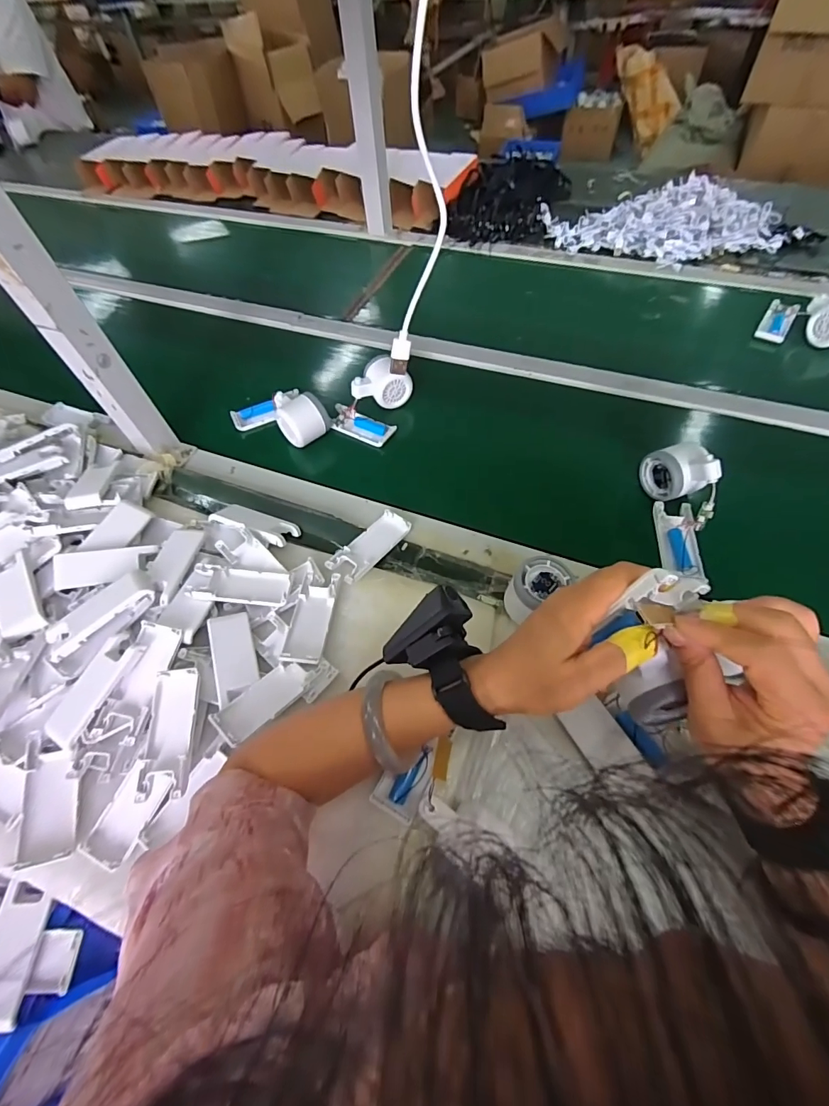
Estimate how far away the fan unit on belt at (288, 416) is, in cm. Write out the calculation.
Edge pixels: (231, 418), (330, 418)
Actual size ≈ 14.1 cm
Size in pixels = 330 - 231 = 99 px
Focal length ≈ 440 px
Depth = focal length × actual size / size in pixels = 440 × 14.1 / 99 = 62.7 cm
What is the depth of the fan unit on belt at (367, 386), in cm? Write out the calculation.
Edge pixels: (391, 358), (356, 440)
Actual size ≈ 12.7 cm
Size in pixels = √((391 - 356)² + (440 - 358)²) = 89 px
Depth = focal length × actual size / size in pixels = 440 × 12.7 / 89 = 62.8 cm
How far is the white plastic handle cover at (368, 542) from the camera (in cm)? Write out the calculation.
Edge pixels: (332, 576), (403, 517)
Actual size ≈ 10.4 cm
Size in pixels = √((403 - 332)² + (576 - 517)²) = 92 px
Depth = focal length × actual size / size in pixels = 440 × 10.4 / 92 = 49.7 cm
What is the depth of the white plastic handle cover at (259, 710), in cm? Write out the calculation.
Edge pixels: (220, 734), (304, 669)
Actual size ≈ 9.6 cm
Size in pixels = √((304 - 220)² + (734 - 669)²) = 106 px
Depth = focal length × actual size / size in pixels = 440 × 9.6 / 106 = 39.8 cm
